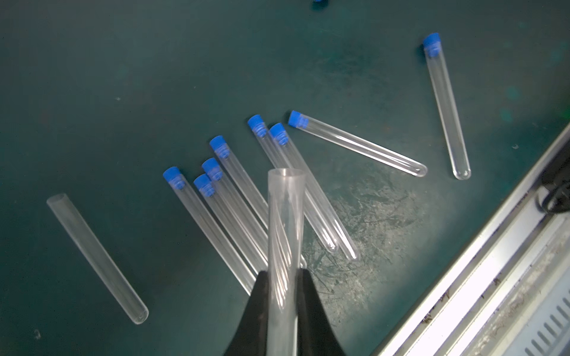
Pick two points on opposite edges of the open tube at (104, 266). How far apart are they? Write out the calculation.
Real span ≈ 15.2 cm
Endpoints: (54, 195), (143, 321)
Span in the image = √((143 − 54)² + (321 − 195)²) = 154 px
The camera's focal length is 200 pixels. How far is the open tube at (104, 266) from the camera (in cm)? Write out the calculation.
Depth = focal length × real span / span in the image = 200 × 15.2 / 154 = 19.7 cm
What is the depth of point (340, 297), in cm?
20.4
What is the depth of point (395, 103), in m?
0.227
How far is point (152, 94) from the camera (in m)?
0.219
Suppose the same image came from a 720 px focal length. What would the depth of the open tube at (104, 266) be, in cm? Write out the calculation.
Depth = focal length × real span / span in the image = 720 × 15.2 / 154 = 71.1 cm
